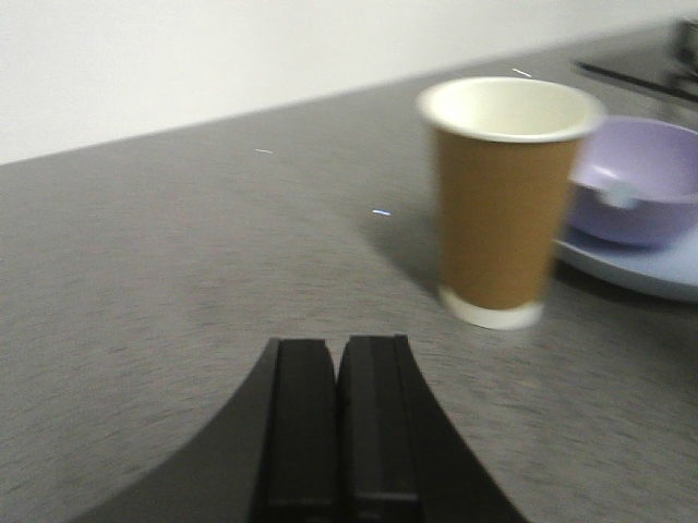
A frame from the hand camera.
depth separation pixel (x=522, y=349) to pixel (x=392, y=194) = 16.6 cm
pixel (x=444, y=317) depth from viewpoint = 34.0 cm
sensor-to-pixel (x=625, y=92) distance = 67.9 cm
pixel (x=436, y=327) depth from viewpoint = 33.2 cm
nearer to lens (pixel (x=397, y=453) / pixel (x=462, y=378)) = pixel (x=397, y=453)
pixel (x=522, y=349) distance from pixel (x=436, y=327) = 5.1 cm
